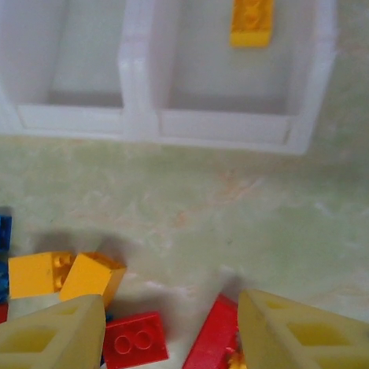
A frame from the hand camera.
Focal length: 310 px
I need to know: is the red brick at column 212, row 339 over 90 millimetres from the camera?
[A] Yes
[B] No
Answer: A
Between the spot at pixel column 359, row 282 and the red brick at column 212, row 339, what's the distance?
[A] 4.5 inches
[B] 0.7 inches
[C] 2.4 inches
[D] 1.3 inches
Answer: A
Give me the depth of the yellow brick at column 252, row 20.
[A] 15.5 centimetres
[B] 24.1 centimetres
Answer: B
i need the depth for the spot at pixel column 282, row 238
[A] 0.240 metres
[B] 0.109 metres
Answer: A
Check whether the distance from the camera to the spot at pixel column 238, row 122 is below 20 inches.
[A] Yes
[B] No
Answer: A
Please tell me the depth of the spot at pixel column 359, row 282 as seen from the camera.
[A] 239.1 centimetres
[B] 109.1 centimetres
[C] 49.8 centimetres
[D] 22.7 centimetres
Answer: D
